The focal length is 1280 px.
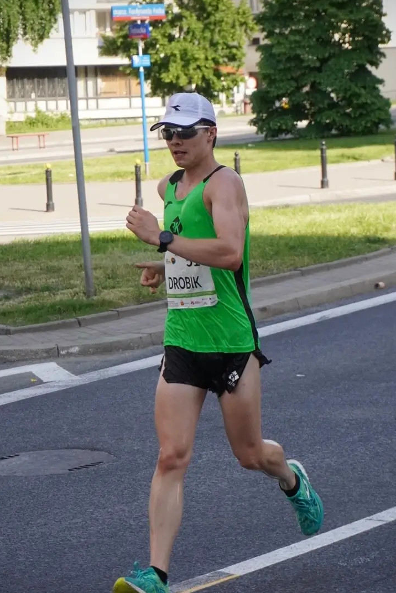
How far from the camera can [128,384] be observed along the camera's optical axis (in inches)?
380

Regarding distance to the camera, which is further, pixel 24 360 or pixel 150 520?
pixel 24 360

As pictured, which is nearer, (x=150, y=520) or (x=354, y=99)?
(x=150, y=520)

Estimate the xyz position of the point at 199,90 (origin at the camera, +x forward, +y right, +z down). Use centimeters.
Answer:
(5169, 8, -830)

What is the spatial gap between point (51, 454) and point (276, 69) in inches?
1461

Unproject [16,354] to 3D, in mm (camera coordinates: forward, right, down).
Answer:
(10707, -1526, 486)

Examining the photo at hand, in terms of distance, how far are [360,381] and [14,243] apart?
9.56 meters

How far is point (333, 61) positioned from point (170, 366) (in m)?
39.3

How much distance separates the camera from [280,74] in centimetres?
4347

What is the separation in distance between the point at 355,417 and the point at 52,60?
66542 mm

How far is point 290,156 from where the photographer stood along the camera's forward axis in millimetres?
35258

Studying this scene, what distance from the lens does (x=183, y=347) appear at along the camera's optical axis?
5204 millimetres

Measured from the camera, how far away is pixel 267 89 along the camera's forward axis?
43.7 m

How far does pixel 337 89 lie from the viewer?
4275 cm

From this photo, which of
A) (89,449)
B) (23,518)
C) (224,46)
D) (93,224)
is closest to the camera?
(23,518)

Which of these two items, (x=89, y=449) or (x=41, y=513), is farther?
(x=89, y=449)

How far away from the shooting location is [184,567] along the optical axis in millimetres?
5553

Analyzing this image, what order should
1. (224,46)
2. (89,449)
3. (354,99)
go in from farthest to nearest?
(224,46) > (354,99) > (89,449)

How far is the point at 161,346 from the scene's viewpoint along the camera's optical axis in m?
11.2

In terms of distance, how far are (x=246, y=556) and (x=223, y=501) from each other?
886 mm

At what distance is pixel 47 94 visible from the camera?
7334cm

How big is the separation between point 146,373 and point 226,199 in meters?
5.11

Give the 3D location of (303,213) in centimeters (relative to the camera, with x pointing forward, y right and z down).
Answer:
(2037, 168, -132)
